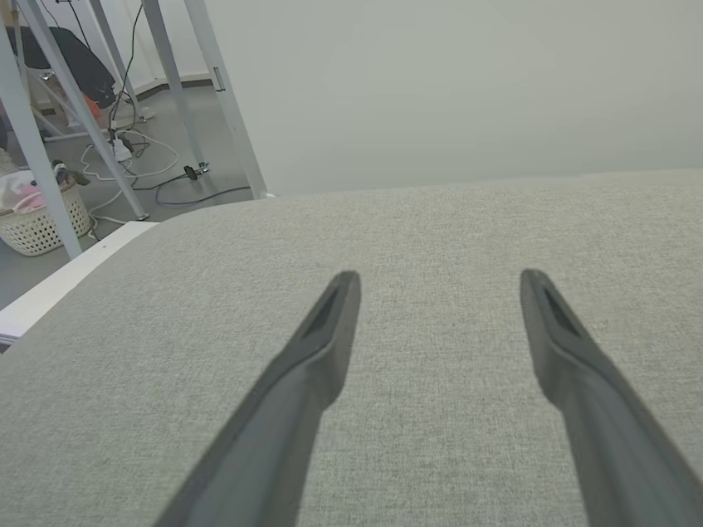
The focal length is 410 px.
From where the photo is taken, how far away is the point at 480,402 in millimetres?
200

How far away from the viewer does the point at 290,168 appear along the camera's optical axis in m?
0.72

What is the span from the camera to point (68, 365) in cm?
30.6

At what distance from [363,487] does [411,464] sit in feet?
0.08

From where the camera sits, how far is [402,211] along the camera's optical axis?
14.88 inches

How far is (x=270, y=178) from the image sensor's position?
2.449 ft

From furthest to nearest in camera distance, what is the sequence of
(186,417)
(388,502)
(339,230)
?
1. (339,230)
2. (186,417)
3. (388,502)

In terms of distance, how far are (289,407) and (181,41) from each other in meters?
2.97

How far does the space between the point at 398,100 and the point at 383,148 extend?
82 mm

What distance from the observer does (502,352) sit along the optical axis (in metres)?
0.22

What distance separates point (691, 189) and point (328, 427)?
1.216ft

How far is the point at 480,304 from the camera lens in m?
0.25

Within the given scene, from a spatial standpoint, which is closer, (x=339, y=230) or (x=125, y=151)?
(x=339, y=230)

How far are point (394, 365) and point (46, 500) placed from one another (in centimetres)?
18.6

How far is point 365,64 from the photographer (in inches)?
22.73

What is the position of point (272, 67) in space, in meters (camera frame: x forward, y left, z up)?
(0.619, 0.114, 0.291)

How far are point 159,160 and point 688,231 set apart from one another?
1.98 metres

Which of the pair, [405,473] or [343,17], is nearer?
[405,473]

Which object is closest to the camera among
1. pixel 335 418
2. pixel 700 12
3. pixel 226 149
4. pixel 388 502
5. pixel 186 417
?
pixel 388 502

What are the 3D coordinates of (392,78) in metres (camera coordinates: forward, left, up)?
(0.580, -0.059, 0.270)

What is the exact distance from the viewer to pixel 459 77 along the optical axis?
0.55 meters

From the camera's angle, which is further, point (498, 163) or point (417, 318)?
point (498, 163)

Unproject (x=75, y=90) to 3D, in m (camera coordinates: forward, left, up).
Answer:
(1.207, 0.748, 0.473)
